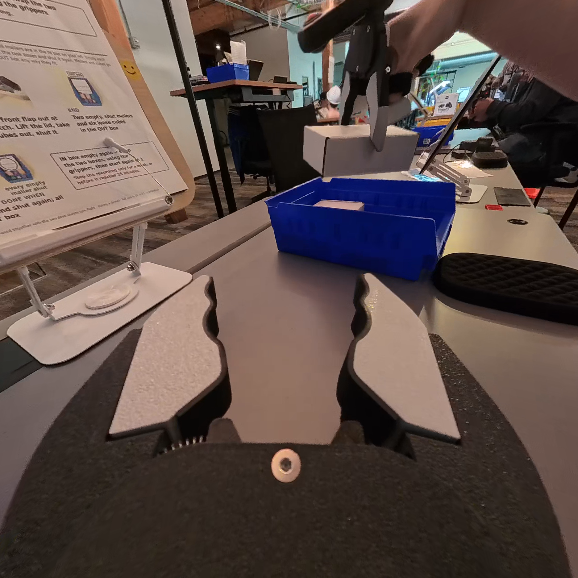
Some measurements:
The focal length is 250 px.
Tell me the distance between the camera and the blue bin at (362, 239). Use centimeters. 38.6
Can you tell me whether the grey counter at (281, 331) or the white stand at (99, 302) is closer to the camera? grey counter
From where this photo was taken, how far away is the point at (550, 208)? Use centimeters. 236.2
How far into the scene is the point at (127, 289), counting from the camera? Use centimeters. 40.5
What is the depth value of the point at (138, 354)? Use centimeters. 7.8
the depth at the point at (180, 251)? Use centimeters. 54.7
